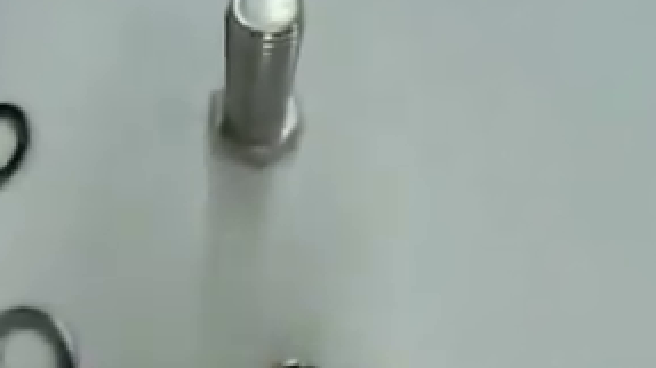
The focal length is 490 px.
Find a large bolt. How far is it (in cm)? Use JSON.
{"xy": [264, 90], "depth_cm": 13.1}
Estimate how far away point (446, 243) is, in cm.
16.2
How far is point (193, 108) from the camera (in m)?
0.172
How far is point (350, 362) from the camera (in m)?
0.146
